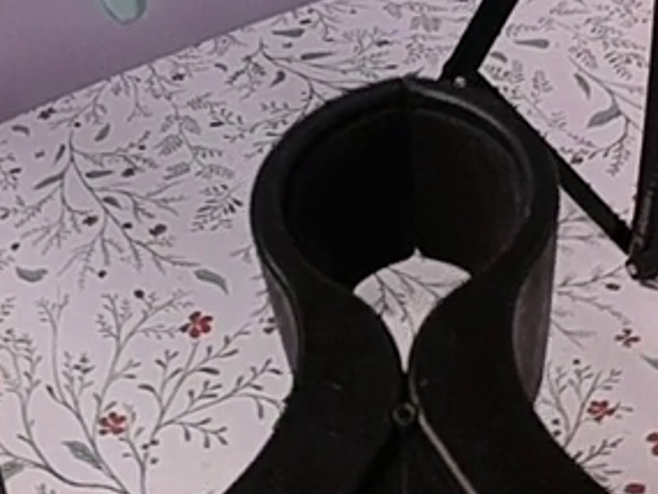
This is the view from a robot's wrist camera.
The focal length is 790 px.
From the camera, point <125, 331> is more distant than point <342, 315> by 13.8 inches.
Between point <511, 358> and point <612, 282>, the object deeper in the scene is point <612, 282>.
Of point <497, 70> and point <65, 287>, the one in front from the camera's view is point <65, 287>.
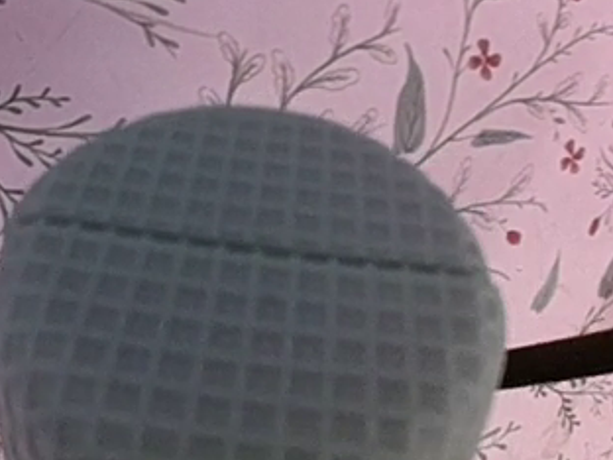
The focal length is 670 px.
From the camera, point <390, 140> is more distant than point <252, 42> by 1.1 inches.
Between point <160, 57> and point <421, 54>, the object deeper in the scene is point <421, 54>.
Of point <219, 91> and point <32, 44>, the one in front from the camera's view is point <32, 44>.
